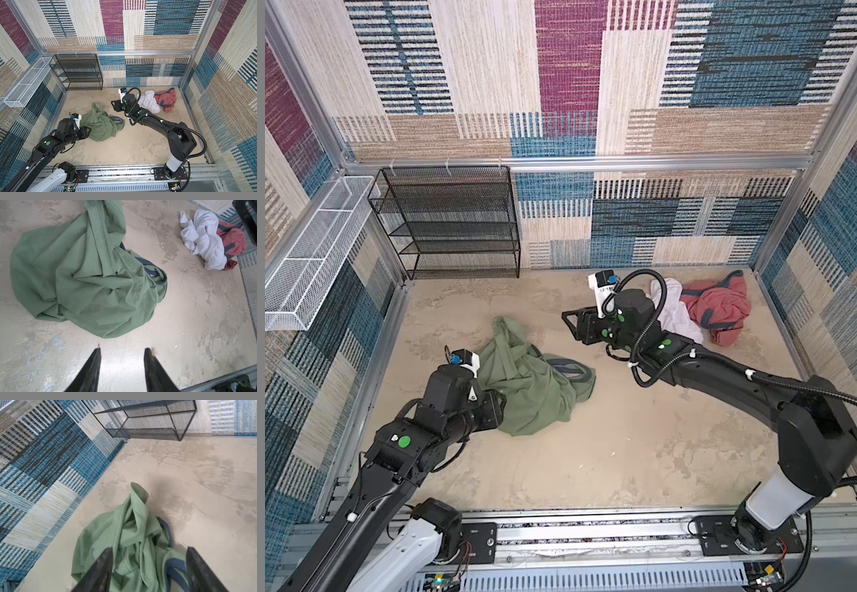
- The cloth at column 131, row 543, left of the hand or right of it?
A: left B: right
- A
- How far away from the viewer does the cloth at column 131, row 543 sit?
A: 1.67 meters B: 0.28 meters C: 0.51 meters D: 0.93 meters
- B
